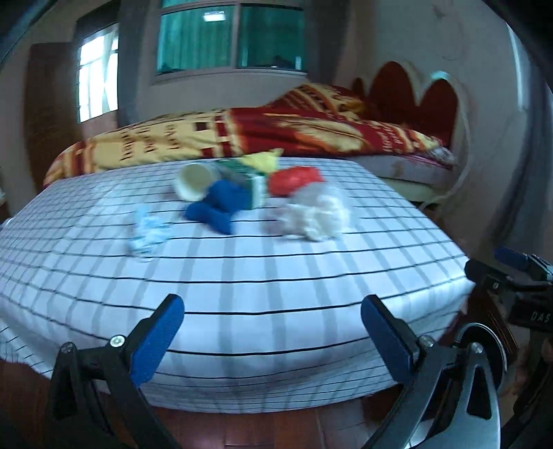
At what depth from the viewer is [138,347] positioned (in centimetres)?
6.2

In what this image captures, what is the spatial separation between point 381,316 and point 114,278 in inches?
10.12

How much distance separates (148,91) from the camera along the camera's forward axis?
58.47 inches

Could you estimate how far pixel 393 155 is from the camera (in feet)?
2.25

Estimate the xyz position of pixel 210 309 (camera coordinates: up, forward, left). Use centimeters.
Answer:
(-6.8, 17.7, 5.4)

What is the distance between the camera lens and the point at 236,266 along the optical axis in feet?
0.74

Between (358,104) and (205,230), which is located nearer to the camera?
(205,230)

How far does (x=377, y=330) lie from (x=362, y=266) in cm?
15.2

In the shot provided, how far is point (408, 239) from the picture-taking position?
27.0 cm

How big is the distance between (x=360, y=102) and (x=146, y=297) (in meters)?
1.68

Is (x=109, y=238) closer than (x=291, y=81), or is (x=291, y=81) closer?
(x=109, y=238)

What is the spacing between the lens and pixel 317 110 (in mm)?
1302

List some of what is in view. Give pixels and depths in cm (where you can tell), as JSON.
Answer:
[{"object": "green carton", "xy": [249, 180], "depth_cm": 30.4}, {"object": "clear plastic bag", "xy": [318, 211]}, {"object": "tipped paper cup", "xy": [194, 180], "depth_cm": 34.3}, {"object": "red headboard", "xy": [415, 93], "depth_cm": 87.5}, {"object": "red bag", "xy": [294, 180], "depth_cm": 34.8}, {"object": "yellow wrapper", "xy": [263, 161], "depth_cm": 41.6}]

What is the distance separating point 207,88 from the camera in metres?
1.61

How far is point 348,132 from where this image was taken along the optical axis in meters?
0.65

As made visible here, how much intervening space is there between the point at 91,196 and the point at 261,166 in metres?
0.43

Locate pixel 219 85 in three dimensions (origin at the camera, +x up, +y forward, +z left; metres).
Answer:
(1.435, 1.615, 0.485)
